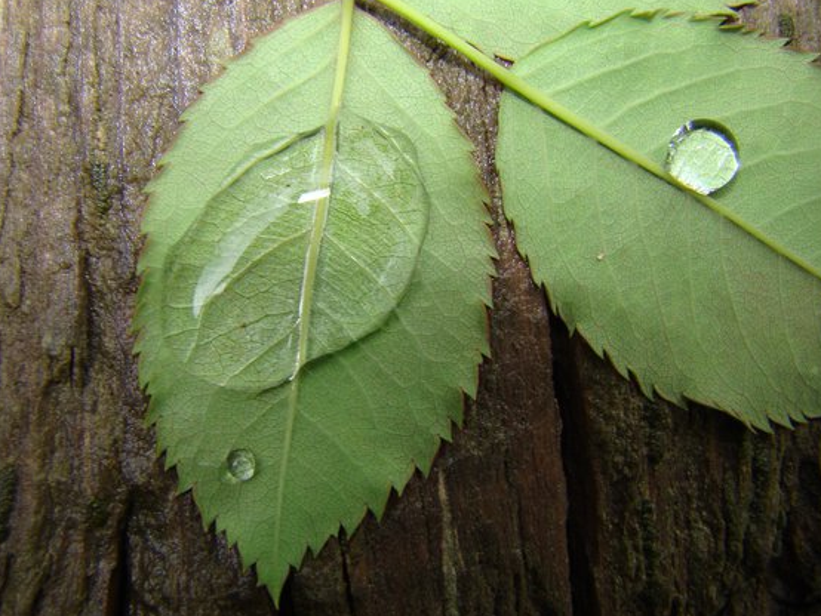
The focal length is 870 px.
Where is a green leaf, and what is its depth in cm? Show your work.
Location: (380, 304)
Edge pixels: (273, 593), (335, 11)
Apparent size = sqrt((335 - 273)**2 + (593 - 11)**2) = 585 px
Actual size ~ 3.9 cm
Depth = focal length * actual size / apparent size = 870 * 3.9 / 585 = 5.8 cm
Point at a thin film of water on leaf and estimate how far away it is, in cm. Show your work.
Location: (297, 258)
Edge pixels: (184, 362), (412, 145)
Apparent size = sqrt((412 - 184)**2 + (362 - 145)**2) = 315 px
Actual size ~ 2.1 cm
Depth = focal length * actual size / apparent size = 870 * 2.1 / 315 = 5.8 cm
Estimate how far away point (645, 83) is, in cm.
5.8
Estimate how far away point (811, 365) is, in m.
0.057
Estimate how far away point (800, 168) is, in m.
0.058
